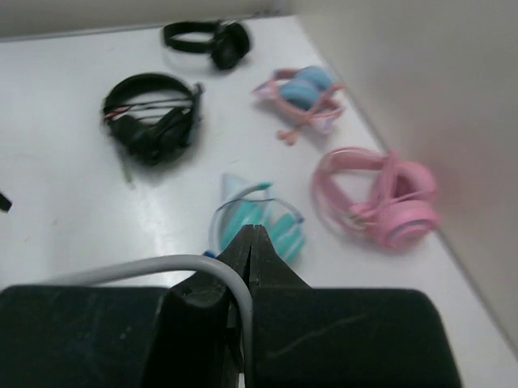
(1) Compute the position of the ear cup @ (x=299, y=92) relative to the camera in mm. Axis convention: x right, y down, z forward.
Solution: (63, -186, 595)
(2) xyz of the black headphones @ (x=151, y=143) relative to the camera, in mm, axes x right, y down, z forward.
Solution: (-175, -74, 485)
